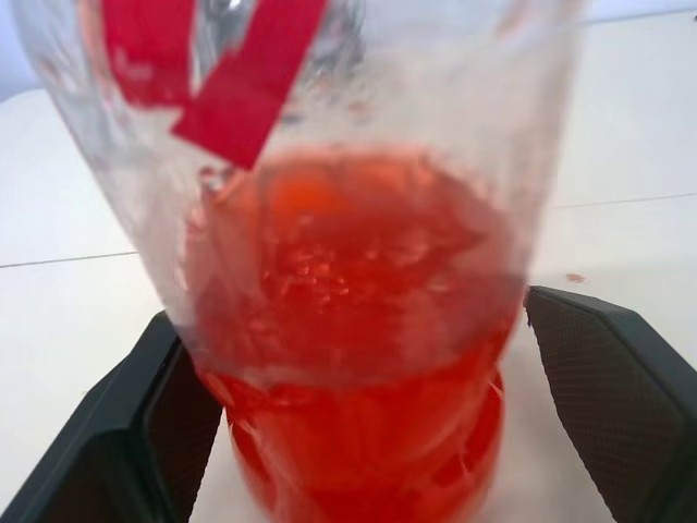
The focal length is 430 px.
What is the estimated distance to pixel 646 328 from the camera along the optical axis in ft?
0.229

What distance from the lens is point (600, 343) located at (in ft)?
0.238

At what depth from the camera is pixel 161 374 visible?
6.5cm

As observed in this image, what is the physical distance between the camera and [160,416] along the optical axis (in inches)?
2.44

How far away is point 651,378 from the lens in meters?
0.062

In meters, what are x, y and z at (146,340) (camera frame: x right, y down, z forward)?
(-0.034, 0.013, 0.071)

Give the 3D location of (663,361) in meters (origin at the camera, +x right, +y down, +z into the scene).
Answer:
(0.048, 0.015, 0.064)

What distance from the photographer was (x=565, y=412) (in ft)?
0.274

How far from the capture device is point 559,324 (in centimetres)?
8.6

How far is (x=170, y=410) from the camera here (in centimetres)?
6.5

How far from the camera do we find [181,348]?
2.74 inches

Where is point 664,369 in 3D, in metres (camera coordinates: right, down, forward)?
(0.047, 0.016, 0.063)
